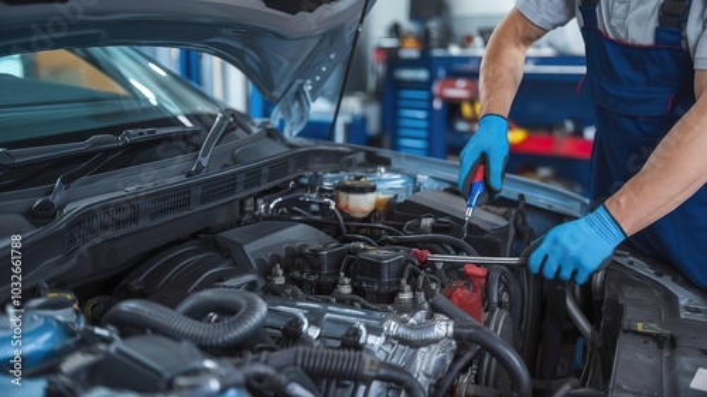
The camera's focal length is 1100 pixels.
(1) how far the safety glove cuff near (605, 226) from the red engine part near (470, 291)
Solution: 0.9 feet
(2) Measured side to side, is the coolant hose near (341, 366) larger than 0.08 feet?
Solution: Yes
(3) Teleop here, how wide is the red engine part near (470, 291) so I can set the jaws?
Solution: 0.2 feet
